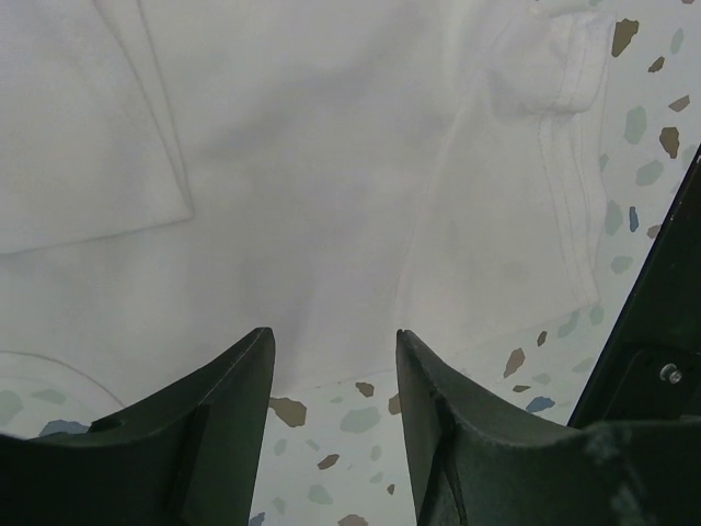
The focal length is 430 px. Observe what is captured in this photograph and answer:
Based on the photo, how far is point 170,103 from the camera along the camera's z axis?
0.171 meters

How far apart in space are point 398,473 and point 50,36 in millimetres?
281

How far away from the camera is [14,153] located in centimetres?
16.4

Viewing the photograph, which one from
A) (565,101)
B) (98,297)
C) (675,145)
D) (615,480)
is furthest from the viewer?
(675,145)

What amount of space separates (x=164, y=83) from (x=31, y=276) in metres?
0.100

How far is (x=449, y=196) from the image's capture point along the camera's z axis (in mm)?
215

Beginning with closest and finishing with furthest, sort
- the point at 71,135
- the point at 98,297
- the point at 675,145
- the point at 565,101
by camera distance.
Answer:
the point at 71,135, the point at 98,297, the point at 565,101, the point at 675,145

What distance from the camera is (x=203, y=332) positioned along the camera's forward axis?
8.14 inches

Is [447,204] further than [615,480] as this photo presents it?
Yes

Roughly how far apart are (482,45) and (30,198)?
20.5 cm

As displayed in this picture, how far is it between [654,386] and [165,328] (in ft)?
1.035

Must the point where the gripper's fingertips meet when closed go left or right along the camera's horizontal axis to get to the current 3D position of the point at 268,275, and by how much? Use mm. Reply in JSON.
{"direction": "left", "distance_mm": 34}

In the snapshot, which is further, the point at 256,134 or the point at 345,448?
the point at 345,448

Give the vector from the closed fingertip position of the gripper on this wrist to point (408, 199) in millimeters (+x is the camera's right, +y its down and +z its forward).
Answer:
(33, -57, 62)

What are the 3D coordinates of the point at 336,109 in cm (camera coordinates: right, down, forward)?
(-0.9, -6.9, 18.8)

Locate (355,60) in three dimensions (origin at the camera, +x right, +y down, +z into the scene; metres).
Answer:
(-0.001, -0.089, 0.183)

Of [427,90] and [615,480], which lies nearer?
[615,480]

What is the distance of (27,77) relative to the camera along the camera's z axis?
157mm

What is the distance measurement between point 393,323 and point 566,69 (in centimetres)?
15.5

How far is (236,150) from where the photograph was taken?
0.602 feet

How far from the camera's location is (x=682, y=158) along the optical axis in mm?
244

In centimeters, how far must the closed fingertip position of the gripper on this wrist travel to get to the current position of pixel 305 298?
6.9

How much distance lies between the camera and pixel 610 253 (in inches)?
10.00

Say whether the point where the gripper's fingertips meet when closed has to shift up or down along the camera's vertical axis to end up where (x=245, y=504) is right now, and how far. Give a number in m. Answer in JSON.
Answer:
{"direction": "down", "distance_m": 0.036}

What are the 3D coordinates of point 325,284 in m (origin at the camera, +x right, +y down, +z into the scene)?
(-0.016, 0.009, 0.214)

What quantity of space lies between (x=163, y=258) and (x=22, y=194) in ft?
0.189

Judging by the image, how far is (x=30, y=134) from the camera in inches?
6.42
